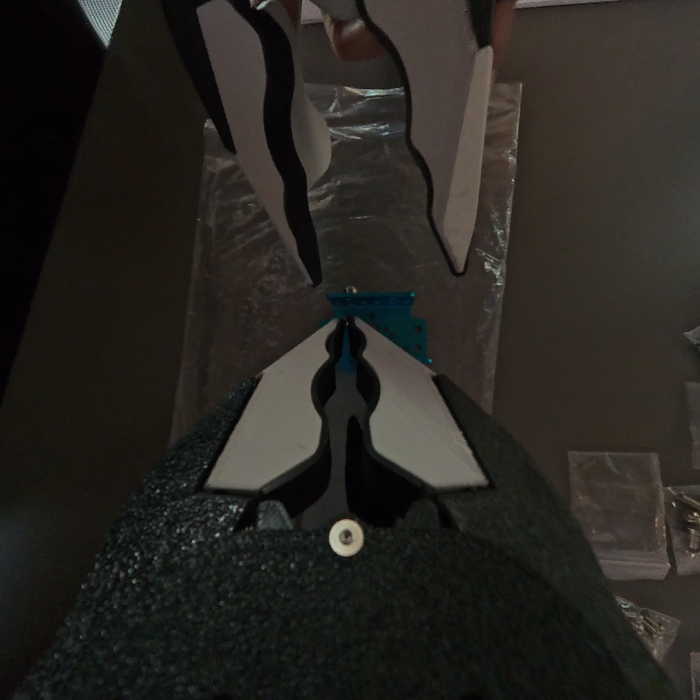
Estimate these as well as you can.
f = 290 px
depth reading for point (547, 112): 15.6cm.
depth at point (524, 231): 15.5cm.
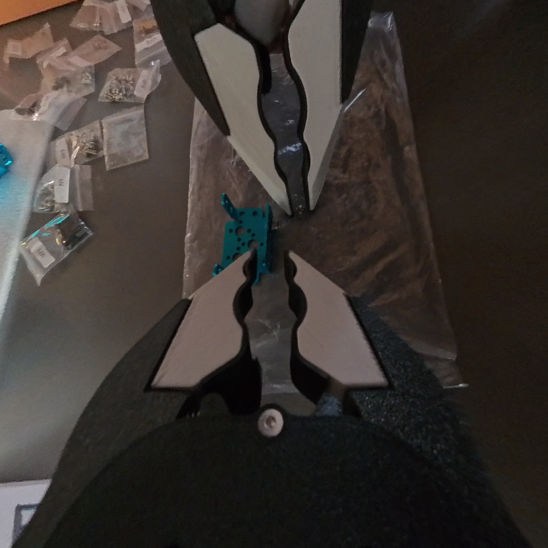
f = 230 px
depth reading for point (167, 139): 20.1cm.
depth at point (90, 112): 21.9cm.
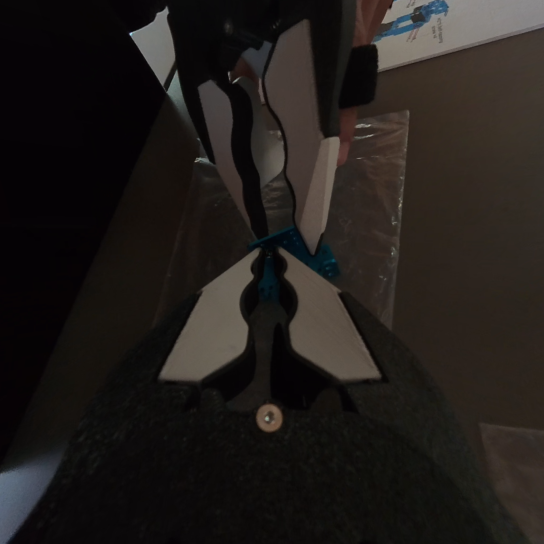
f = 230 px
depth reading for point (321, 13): 8.2cm.
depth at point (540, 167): 12.7cm.
